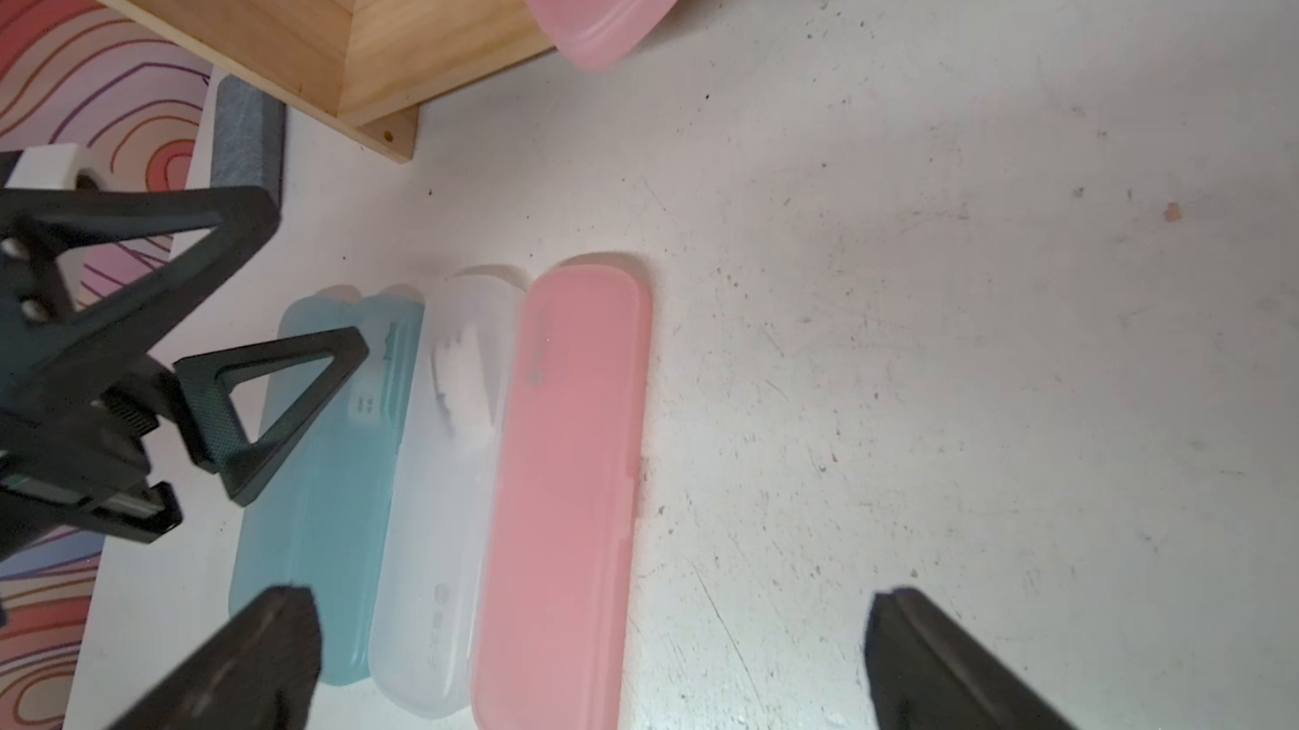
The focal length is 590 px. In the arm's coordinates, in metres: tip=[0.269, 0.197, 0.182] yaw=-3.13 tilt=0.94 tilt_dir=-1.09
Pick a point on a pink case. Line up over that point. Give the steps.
Pink case: at (556, 583)
Where the gripper would land: (838, 561)
Gap right in the picture ≈ -0.129 m
Gap up in the picture ≈ -0.015 m
Picture right, in the arm's axes = (cos(yaw), sin(yaw)) = (cos(-3.13), sin(-3.13)) = (-1.000, -0.012)
Picture up, in the arm's axes = (-sin(yaw), cos(yaw)) = (0.012, -1.000)
Move = gap right · picture right + gap up · picture up = -0.129 · (-1.000, -0.012) + (-0.015) · (0.012, -1.000) = (0.129, 0.017) m
Target = tip + move = (0.269, 0.197) + (0.129, 0.017) = (0.398, 0.214) m
Distance to move = √(0.129² + 0.017²) = 0.130 m
Lined up to begin with (within 0.02 m)? 0.130 ≥ 0.02, so no
